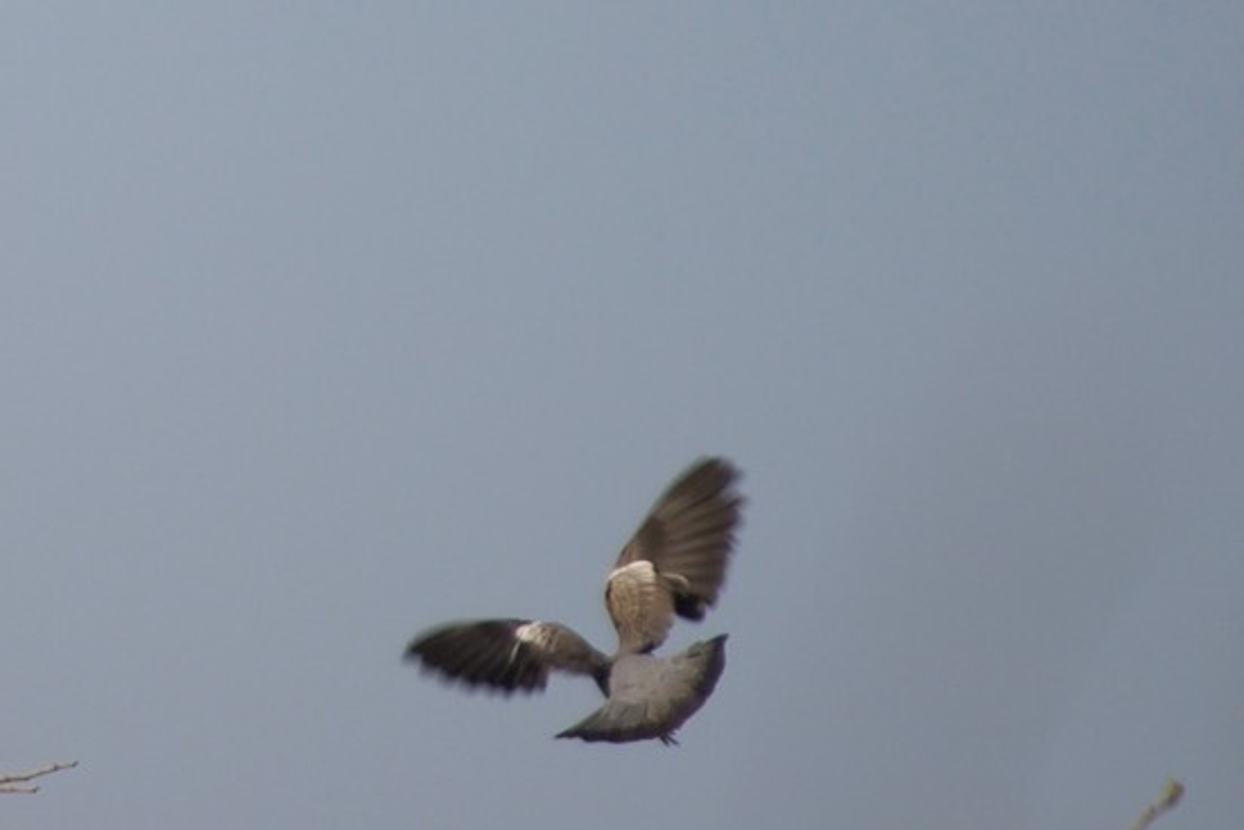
line length the bird in flight at (x=636, y=616) to the surface at (x=672, y=681):
0.37 meters
the bird in flight at (x=636, y=616) camera range:
5.01 meters
the surface at (x=672, y=681) camera depth:
4.65 meters
